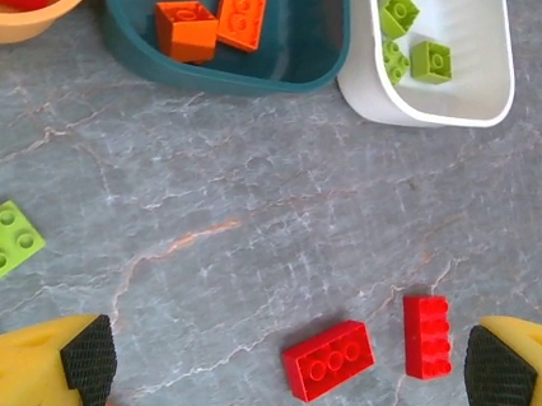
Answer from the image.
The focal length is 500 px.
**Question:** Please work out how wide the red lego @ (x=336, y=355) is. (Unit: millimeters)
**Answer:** approximately 36 millimeters

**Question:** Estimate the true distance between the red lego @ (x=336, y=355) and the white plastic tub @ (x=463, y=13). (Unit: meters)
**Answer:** approximately 0.330 meters

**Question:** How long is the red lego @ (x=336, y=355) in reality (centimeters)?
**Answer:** approximately 6.8 centimeters

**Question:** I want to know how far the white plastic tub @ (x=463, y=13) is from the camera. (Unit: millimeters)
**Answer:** approximately 474 millimeters

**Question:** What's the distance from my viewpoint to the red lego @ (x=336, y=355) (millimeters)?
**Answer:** approximately 357 millimeters

